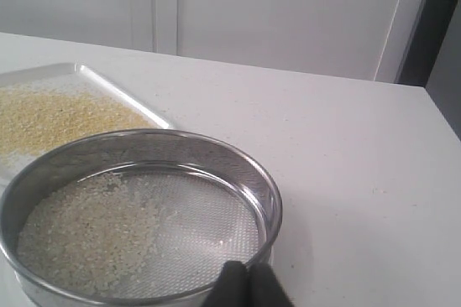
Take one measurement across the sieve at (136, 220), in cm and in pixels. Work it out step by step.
Actual size ≈ 20.6 cm
Endpoints: (34, 301), (232, 146)
Size in the image = sqrt((232 - 34)^2 + (301 - 146)^2) = 251 px
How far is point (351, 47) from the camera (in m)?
0.972
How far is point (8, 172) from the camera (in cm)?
39.7
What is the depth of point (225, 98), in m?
0.588
